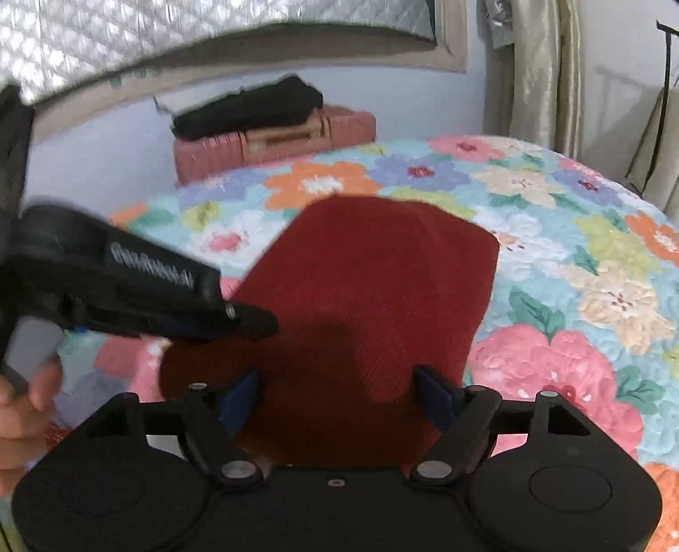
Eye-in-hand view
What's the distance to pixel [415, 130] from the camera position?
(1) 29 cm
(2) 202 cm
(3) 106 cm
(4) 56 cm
(3) 106 cm
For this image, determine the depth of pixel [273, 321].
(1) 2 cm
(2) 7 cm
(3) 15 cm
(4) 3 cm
(3) 15 cm
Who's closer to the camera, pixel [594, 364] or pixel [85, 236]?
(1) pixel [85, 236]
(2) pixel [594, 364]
(1) pixel [85, 236]
